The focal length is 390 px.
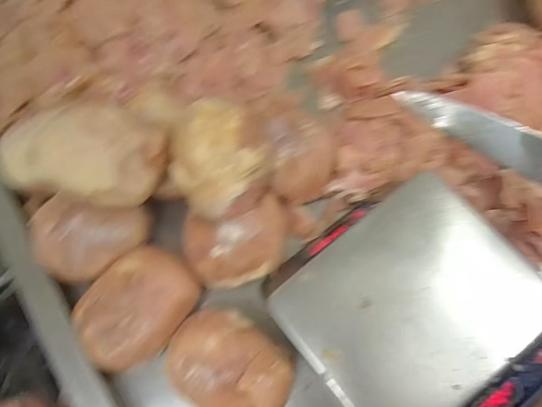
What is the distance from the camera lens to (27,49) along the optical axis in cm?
56.4

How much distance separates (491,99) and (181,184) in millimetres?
418

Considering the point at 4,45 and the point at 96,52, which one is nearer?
the point at 96,52

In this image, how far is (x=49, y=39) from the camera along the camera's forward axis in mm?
517

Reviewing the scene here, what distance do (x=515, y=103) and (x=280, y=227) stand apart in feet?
1.140

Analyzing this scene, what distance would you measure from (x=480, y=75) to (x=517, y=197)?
0.563 feet

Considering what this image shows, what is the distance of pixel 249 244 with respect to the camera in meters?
0.456

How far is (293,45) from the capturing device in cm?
62.8

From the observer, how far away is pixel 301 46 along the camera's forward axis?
62.8 centimetres

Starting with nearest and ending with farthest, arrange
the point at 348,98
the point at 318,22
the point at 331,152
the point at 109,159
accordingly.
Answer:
1. the point at 109,159
2. the point at 331,152
3. the point at 348,98
4. the point at 318,22

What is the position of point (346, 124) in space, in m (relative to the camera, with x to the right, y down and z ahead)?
(0.105, -0.108, 0.551)

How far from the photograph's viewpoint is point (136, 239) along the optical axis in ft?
1.607

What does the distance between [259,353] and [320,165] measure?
232 millimetres

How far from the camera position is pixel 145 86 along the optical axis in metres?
0.524

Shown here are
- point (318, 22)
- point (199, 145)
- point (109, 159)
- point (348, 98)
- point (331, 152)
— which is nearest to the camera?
point (199, 145)

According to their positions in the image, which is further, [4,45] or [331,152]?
[4,45]

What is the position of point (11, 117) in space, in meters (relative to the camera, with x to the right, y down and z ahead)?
(-0.367, -0.121, 0.556)

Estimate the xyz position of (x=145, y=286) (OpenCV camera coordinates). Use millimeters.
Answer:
(-138, 91, 428)

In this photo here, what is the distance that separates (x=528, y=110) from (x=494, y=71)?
0.226ft

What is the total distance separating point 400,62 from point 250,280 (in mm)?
437

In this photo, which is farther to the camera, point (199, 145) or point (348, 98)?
point (348, 98)

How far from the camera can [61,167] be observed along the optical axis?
0.427m

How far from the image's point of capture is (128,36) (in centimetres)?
50.2
